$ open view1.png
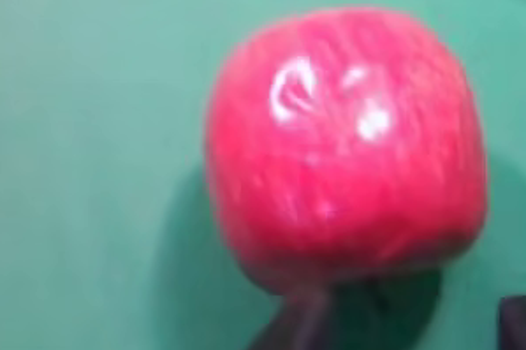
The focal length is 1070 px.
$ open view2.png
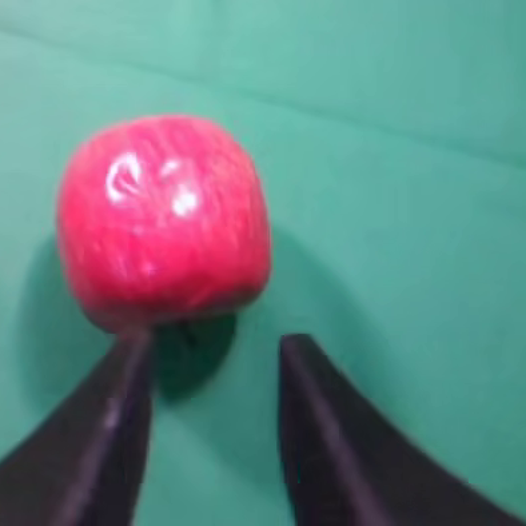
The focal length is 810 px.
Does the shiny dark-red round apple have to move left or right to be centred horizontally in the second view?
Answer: Right
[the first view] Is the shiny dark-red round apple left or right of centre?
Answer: Right
